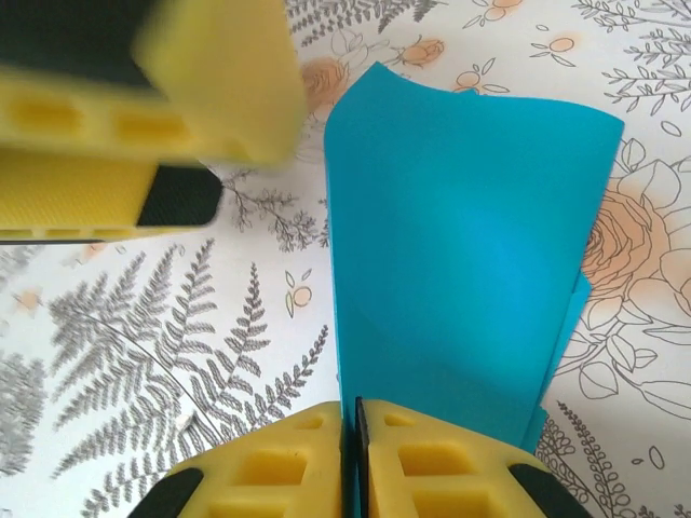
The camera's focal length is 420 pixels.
Camera distance of the paper at (465, 248)? Roughly is fine. Tell me briefly.
5 inches or so.
Camera-wise, the spot at pixel (106, 311) or the spot at pixel (469, 157), which is closer? Tell me briefly.
It looks like the spot at pixel (469, 157) is nearer.
Is the spot at pixel (552, 360) or is the spot at pixel (252, 256) the farther one from the camera? Tell me briefly.
The more distant is the spot at pixel (252, 256).
Can you measure the spot at pixel (252, 256) to the paper at (465, 248)? Roughly is fine. Tell me briefly.
I get 3 inches.
how far apart the spot at pixel (106, 311) and the spot at pixel (227, 447)
Roughly is fine. Tell me briefly.
I'd say 6 inches.
How far into the scene is the spot at pixel (626, 417), counting from the camera? Roughly is fine. Tell me briefly.
Its depth is about 4 inches.
am i right that the spot at pixel (227, 447) is further from camera than the spot at pixel (533, 192)
no
The spot at pixel (626, 417) from the spot at pixel (469, 157), distance? Roughly is fine. Tell me briefly.
~3 inches
